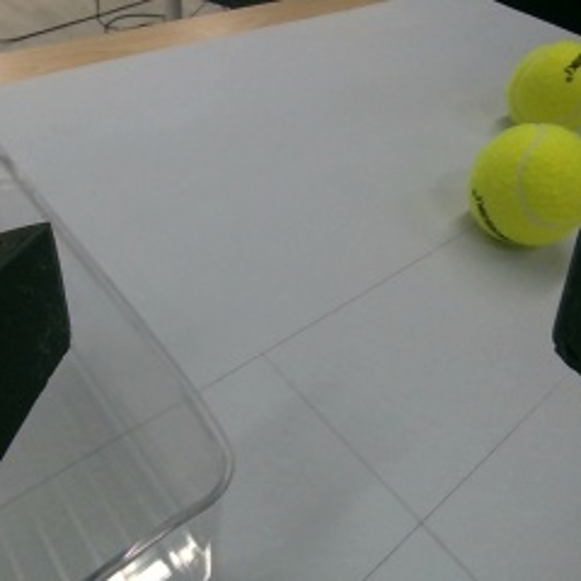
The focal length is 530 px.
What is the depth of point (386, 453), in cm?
20.2
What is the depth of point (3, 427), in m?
0.075
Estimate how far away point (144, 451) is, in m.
0.191
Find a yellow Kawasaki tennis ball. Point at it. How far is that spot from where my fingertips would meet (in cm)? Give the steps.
Where the fingertips would meet: pixel (301, 267), depth ≈ 10.8 cm
Yellow Kawasaki tennis ball: pixel (536, 173), depth ≈ 25.9 cm
Forward = object depth − fingertip depth = 25.9 − 10.8 = 15.1 cm
Right of the fingertips ≈ 12.3 cm
Down from the fingertips ≈ -5.4 cm
Distance = √(forward² + right² + down²) = √(15.1² + 12.3² + (-5.4)²) = 20.2 cm
